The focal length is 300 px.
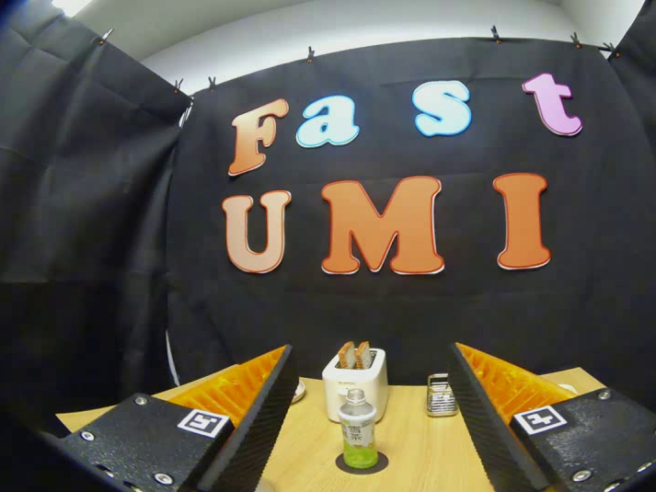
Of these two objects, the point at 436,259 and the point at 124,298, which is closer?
the point at 436,259

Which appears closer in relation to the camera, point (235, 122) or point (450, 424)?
point (450, 424)

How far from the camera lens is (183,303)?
1105 mm

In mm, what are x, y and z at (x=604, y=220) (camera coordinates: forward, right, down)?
(573, 756, -66)

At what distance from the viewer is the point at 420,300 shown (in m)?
0.76

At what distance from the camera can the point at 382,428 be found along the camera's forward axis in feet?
1.68

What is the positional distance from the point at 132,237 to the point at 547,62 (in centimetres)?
175.3

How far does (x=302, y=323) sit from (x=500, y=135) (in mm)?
878

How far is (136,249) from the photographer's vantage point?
1.04 metres

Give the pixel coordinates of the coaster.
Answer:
[351, 470]

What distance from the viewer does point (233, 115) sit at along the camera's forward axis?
1.17 meters

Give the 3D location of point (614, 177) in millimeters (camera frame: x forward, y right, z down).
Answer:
(559, 825, -214)

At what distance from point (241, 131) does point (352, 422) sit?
1183mm

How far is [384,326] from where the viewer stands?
798mm

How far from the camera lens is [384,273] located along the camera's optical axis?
0.81 metres

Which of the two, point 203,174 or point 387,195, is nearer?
point 387,195

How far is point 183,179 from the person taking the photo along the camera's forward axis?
3.928 feet

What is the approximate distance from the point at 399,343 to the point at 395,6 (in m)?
2.35
